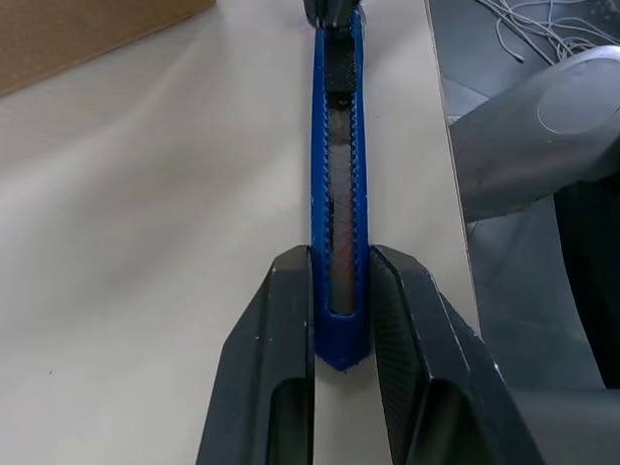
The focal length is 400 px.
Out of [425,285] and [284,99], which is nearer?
[425,285]

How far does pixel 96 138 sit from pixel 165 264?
49 millimetres

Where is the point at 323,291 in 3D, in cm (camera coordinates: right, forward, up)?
(0.3, 8.9, -1.3)

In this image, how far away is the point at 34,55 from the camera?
0.117 m

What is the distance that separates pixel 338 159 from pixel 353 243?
0.95 inches

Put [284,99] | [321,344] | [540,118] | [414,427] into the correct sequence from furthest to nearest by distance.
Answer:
1. [540,118]
2. [284,99]
3. [321,344]
4. [414,427]

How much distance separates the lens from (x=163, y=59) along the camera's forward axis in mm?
132

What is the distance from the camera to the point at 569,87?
0.834 ft

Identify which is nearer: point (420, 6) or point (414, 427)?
point (414, 427)

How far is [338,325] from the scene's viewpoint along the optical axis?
0.286ft

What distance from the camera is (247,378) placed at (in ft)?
0.197

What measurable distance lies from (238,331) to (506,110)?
0.932 ft

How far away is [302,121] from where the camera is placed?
11.8 centimetres

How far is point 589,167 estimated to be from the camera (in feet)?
0.860

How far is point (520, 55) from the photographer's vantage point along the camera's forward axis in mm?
955

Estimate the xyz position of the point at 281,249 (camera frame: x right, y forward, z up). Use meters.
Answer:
(-0.007, 0.104, -0.004)

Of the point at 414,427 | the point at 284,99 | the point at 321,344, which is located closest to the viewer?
the point at 414,427

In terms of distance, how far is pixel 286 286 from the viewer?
0.240ft

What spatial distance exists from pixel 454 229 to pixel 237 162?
0.064 m

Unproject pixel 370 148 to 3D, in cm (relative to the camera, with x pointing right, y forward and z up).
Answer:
(1.8, 11.8, 2.5)

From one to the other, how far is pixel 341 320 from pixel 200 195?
0.053 meters

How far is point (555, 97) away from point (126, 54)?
25.9 centimetres

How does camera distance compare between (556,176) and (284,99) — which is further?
(556,176)
